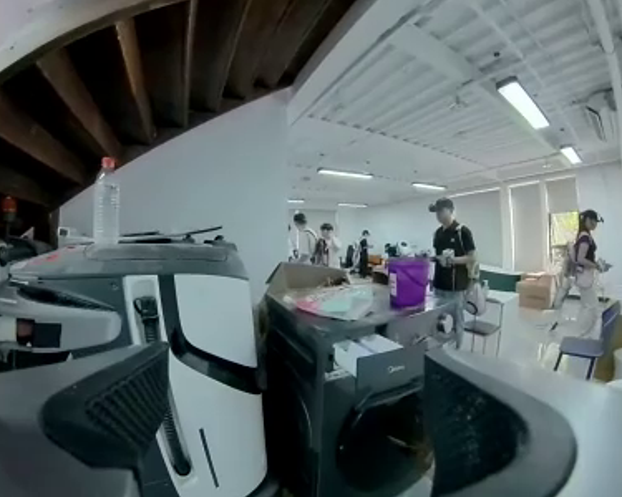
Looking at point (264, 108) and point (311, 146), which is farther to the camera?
point (311, 146)

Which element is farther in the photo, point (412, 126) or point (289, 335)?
point (412, 126)

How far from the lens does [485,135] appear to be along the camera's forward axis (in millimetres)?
3126

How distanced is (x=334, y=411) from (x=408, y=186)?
198.54 inches

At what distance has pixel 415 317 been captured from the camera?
29.47 inches

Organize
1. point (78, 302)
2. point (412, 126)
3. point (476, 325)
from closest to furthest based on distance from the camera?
1. point (78, 302)
2. point (476, 325)
3. point (412, 126)

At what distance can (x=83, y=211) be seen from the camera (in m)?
1.309

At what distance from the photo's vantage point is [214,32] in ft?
2.911

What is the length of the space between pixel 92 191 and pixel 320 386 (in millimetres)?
1809

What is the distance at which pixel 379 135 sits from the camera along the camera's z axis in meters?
3.275

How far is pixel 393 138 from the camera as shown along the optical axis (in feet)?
11.256

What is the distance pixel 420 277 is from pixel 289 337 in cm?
50.2

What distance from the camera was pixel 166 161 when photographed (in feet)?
5.098

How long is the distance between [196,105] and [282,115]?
0.786m

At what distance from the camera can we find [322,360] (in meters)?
0.638

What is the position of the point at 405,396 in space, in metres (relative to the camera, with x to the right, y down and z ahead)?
(0.230, 0.361, 0.551)

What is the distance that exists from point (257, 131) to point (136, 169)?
999 mm

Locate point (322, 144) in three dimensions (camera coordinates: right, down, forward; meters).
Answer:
(0.192, -1.605, 3.687)

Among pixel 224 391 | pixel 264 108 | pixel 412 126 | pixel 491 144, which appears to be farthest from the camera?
pixel 491 144

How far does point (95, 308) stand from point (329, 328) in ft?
1.865

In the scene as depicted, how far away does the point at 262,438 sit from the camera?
2.342 feet

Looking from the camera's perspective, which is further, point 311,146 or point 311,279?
point 311,146

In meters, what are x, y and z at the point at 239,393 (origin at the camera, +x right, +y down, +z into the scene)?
(-0.194, 0.411, 0.642)
